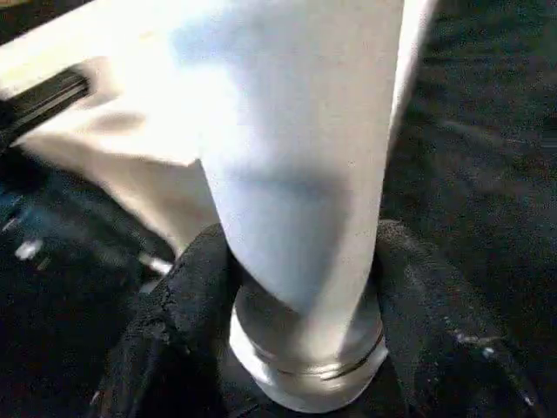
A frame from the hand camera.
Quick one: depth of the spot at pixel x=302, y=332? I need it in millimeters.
approx. 91 mm
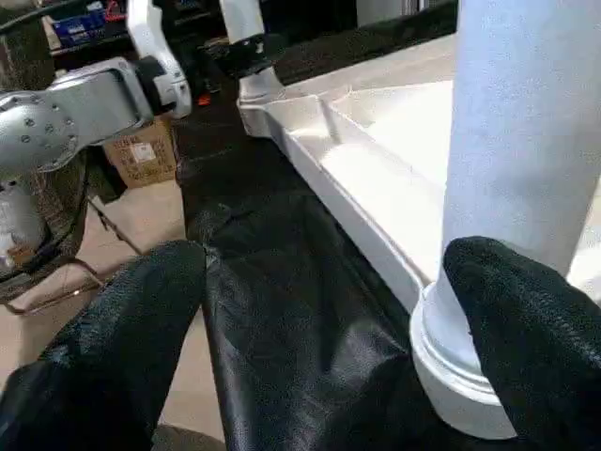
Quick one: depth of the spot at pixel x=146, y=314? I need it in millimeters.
approx. 72 mm
